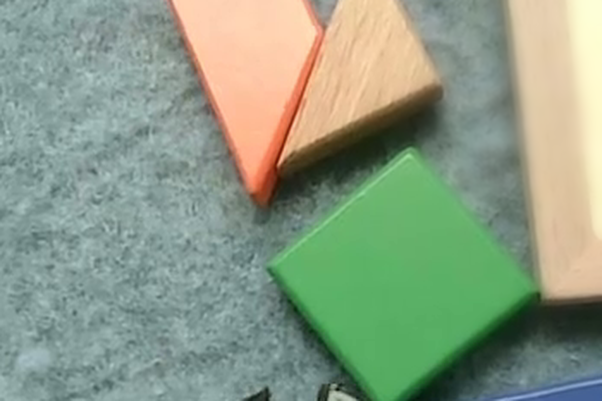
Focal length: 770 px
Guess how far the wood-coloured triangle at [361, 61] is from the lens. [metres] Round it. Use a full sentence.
Relative to the camera, the wood-coloured triangle at [361, 61] sits at a depth of 0.15 m.

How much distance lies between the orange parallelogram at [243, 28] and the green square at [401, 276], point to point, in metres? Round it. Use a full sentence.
The straight-line distance between the orange parallelogram at [243, 28] and the green square at [401, 276] is 0.06 m.

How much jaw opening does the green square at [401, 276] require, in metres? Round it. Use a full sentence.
The physical width of the green square at [401, 276] comes out to 0.03 m.

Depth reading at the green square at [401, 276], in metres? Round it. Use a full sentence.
From the lens, the green square at [401, 276] is about 0.14 m away.

